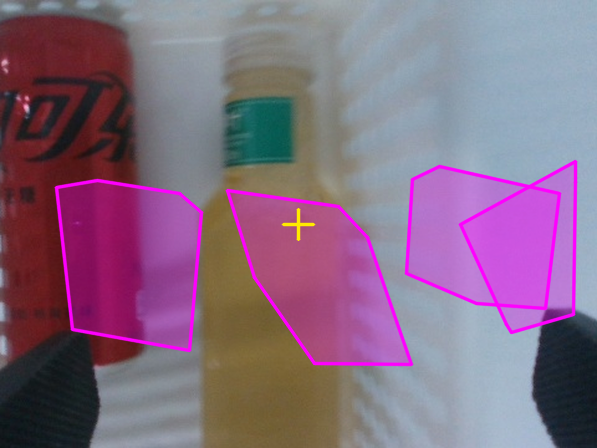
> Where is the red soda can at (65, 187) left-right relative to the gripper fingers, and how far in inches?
3.6 left
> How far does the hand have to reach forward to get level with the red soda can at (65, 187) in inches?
4.4
